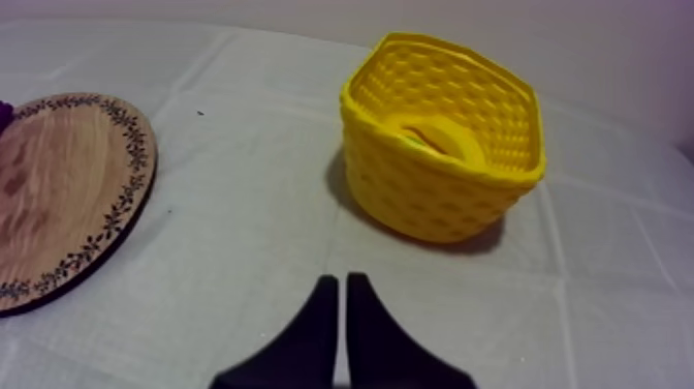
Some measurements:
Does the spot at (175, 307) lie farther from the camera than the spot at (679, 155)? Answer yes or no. no
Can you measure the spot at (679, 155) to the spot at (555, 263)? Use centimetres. 56.2 centimeters
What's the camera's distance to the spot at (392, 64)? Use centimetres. 42.8 centimeters
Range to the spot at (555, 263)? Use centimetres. 36.9 centimeters
